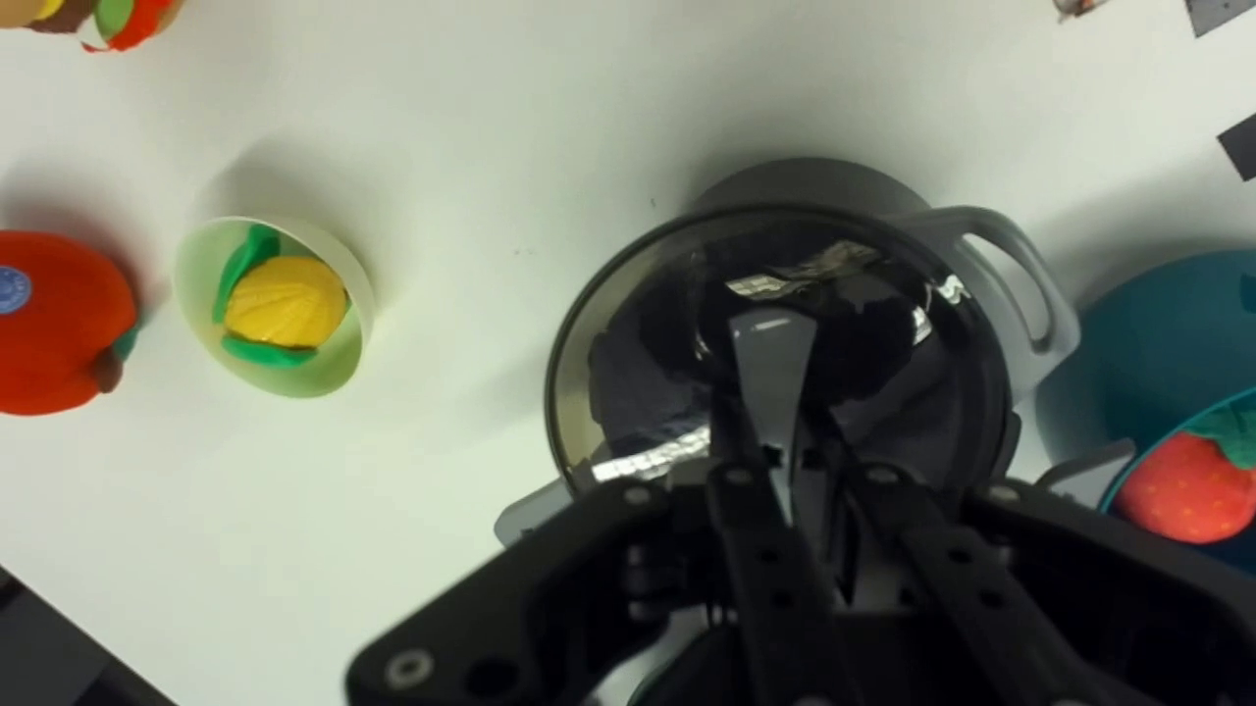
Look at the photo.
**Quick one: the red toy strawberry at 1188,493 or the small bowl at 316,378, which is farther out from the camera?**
small bowl

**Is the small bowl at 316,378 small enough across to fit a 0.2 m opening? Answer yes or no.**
yes

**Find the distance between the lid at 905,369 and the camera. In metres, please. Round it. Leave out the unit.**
0.17

